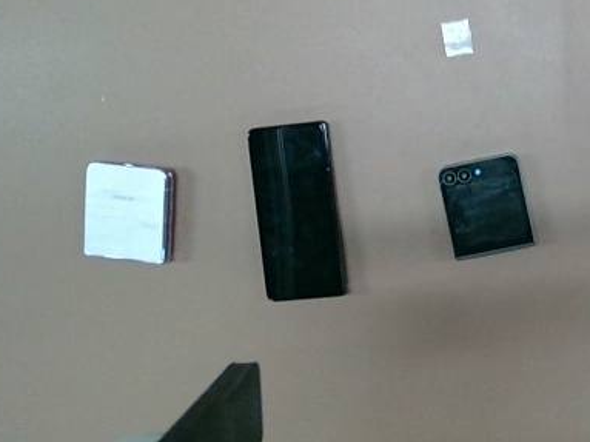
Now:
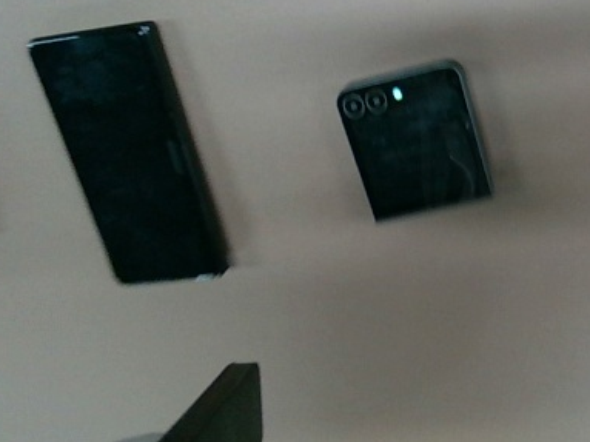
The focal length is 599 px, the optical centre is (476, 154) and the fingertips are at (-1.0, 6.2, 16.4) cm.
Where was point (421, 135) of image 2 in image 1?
[490, 199]
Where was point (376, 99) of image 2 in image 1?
[464, 174]
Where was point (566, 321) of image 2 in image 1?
[579, 346]
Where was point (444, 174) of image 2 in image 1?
[504, 226]
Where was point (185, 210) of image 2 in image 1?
[326, 246]
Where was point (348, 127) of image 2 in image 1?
[444, 191]
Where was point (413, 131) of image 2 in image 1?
[486, 196]
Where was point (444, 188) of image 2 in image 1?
[503, 236]
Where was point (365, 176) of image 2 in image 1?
[452, 225]
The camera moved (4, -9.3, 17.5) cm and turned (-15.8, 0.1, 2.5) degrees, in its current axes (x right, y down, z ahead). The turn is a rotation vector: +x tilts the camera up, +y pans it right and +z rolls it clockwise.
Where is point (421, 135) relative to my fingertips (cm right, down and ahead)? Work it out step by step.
Same point in image 1: (490, 199)
Lens distortion: small
With the camera's turn undone = (490, 199) rotated by (15.8, -0.1, -2.5) degrees = (488, 31)
Parallax in y = 31 - 135 = -104 px
Pixels from centre = 31 - 154 = -123 px
Depth = (focal length * move down - pixels from centre * move ahead) / parallax = (599 * (-9.3) - (-123) * 17.5) / (-104) = (-5570.7 - (-2152.5)) / (-104) = -3418.2 / (-104) = 32.9 cm
Right of the camera = (x - centre x) * depth / focal length = (421 - 476) * 32.9 / 599 = -3.0 cm
Down from the camera = (y - centre y) * depth / focal length = (135 - 154) * 32.9 / 599 = -1.0 cm
From the fingertips = (right, down, depth) - fingertips = (-3.0, -1.0, 32.9) - (-1.0, 6.2, 16.4) = (-2.0, -7.2, 16.5) cm
If I closed now, would that point be between the fingertips? no
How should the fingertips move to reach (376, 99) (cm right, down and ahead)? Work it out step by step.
Same point in image 1: (464, 174)
Lens distortion: small
With the camera's turn undone = (464, 174) rotated by (15.8, -0.1, -2.5) degrees = (460, 7)
Parallax in y = 7 - 99 = -92 px
Pixels from centre = 7 - 154 = -147 px
Depth = (focal length * move down - pixels from centre * move ahead) / parallax = (599 * (-9.3) - (-147) * 17.5) / (-92) = (-5570.7 - (-2572.5)) / (-92) = -2998.2 / (-92) = 32.6 cm
Right of the camera = (x - centre x) * depth / focal length = (376 - 476) * 32.6 / 599 = -5.4 cm
Down from the camera = (y - centre y) * depth / focal length = (99 - 154) * 32.6 / 599 = -3.0 cm
From the fingertips = (right, down, depth) - fingertips = (-5.4, -3.0, 32.6) - (-1.0, 6.2, 16.4) = (-4.4, -9.2, 16.2) cm
If I closed now, would that point be between the fingertips? no
